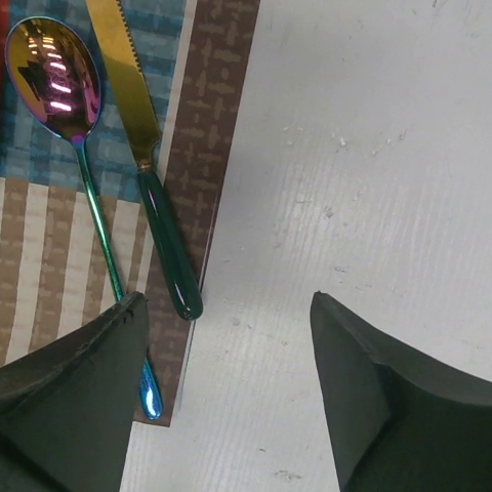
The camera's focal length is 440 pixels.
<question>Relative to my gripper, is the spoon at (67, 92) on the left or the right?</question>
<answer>Left.</answer>
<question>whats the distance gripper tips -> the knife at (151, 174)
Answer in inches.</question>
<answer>About 3.9 inches.</answer>
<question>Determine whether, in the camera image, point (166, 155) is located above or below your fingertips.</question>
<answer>Above.</answer>
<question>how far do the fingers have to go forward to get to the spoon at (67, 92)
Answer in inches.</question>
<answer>About 3.9 inches.</answer>
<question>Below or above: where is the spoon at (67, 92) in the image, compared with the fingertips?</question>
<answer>Above.</answer>
